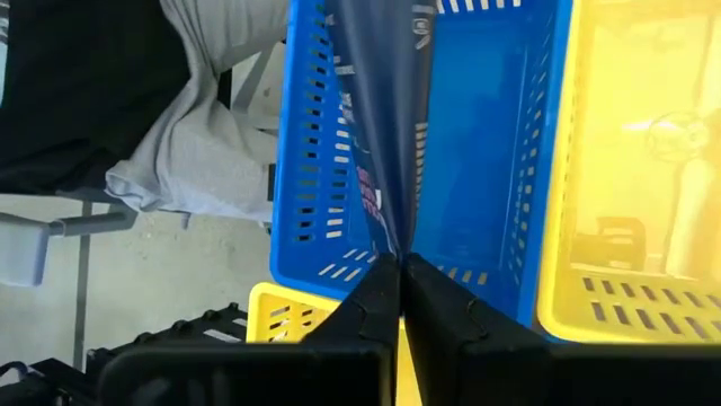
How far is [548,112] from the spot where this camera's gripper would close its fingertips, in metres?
0.072

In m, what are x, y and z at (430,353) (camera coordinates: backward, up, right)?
(-0.075, -0.030, 0.014)

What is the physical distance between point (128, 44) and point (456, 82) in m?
0.520

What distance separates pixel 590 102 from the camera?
0.163 metres

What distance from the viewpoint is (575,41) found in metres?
0.118

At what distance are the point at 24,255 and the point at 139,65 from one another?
1.036ft

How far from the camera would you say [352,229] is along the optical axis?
8.36 inches

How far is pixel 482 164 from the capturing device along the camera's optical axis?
0.614ft

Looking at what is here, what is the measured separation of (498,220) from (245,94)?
114.1 centimetres

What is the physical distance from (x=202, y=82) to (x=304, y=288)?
543mm

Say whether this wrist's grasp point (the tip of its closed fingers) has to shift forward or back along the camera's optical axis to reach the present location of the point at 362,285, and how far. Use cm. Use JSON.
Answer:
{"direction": "back", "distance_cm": 2.8}

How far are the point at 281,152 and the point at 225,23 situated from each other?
0.522 metres

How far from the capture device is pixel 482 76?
18.3cm

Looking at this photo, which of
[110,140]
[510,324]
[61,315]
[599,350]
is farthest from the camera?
[61,315]

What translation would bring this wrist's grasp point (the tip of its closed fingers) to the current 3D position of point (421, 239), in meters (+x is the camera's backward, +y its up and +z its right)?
(-0.090, 0.000, 0.022)

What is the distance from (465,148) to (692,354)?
16.3 cm

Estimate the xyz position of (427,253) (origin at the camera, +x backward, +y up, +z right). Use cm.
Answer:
(-19.7, -2.6, 3.5)

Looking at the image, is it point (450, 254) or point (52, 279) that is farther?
point (52, 279)

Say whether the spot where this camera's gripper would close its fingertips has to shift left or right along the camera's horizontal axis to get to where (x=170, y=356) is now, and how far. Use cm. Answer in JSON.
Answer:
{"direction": "left", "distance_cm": 2.9}

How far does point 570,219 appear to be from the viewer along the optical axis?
0.166 metres

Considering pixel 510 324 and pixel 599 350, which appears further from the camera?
pixel 510 324

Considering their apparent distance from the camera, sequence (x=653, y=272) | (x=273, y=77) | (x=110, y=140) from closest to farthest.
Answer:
(x=653, y=272) < (x=110, y=140) < (x=273, y=77)

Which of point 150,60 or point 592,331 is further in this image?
point 150,60

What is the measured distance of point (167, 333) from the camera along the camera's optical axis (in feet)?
1.296

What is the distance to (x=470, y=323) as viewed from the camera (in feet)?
0.210

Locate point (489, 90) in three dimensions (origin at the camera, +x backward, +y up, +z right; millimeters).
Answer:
(-183, 58, 64)

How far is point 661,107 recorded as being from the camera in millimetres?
154
